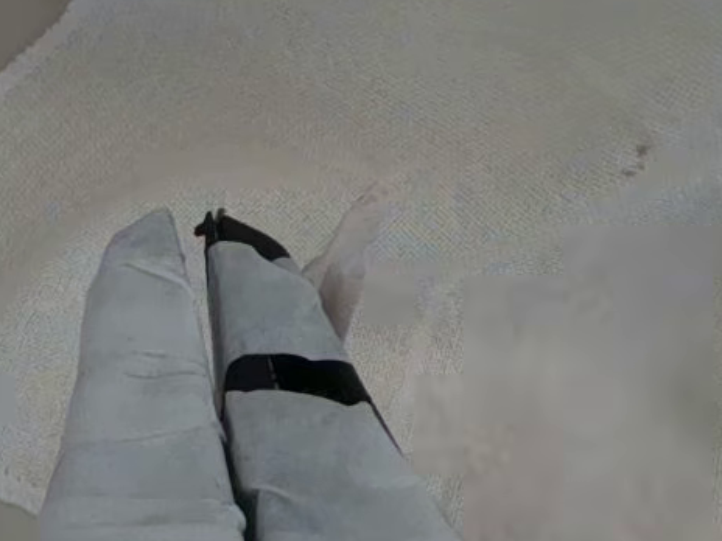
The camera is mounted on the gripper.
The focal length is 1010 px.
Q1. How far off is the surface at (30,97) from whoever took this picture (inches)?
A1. 7.4 in

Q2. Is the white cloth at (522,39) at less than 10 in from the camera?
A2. yes

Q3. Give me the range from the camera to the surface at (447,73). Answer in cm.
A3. 18.2 cm

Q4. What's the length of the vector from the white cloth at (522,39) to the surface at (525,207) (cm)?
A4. 2.9 cm

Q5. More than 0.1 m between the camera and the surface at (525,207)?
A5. yes

